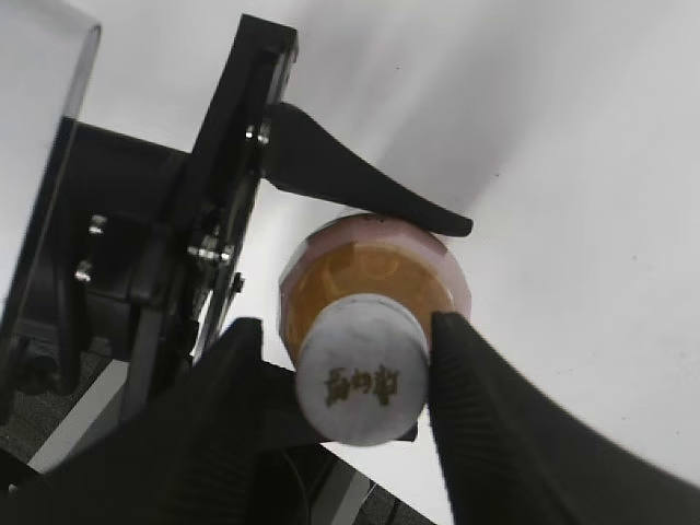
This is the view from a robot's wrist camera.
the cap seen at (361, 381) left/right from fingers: 0.1 inches right
